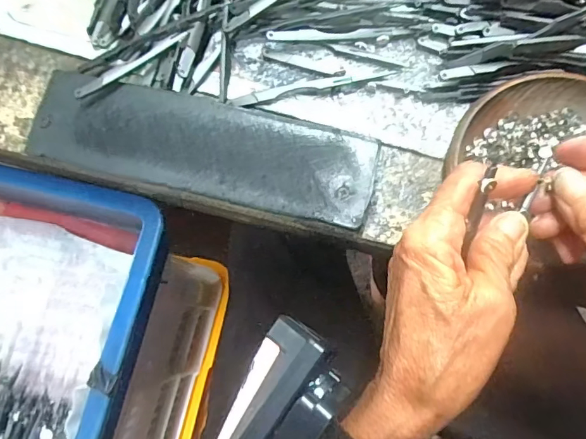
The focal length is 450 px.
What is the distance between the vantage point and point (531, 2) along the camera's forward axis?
26.1 centimetres

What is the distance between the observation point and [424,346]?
0.599 feet

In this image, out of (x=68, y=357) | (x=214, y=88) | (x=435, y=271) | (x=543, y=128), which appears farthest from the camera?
(x=68, y=357)

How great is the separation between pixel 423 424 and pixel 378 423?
1.8 cm

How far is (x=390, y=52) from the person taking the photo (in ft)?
0.970

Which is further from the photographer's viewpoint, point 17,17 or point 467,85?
point 17,17

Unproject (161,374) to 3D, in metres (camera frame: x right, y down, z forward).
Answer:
(-0.144, 0.170, 0.498)

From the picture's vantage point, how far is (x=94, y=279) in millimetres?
383

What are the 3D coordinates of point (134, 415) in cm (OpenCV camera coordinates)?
(-15.6, 19.3, 44.8)

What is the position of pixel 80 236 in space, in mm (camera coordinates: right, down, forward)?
(-182, 14, 388)

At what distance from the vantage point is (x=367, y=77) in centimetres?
28.5

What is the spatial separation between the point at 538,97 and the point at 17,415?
0.409 metres

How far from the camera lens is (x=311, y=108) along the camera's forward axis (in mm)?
289

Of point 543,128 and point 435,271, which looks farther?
point 543,128

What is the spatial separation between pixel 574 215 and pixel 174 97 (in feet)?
0.762

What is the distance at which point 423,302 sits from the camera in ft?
0.616

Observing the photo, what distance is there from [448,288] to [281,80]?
0.178 meters

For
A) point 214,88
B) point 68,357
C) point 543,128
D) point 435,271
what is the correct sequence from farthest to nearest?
point 68,357 > point 214,88 > point 543,128 > point 435,271

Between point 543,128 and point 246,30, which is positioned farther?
point 246,30

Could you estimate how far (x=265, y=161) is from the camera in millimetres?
275

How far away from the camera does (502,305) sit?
179 mm

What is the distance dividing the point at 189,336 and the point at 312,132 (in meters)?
0.374

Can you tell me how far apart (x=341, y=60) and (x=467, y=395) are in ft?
0.697
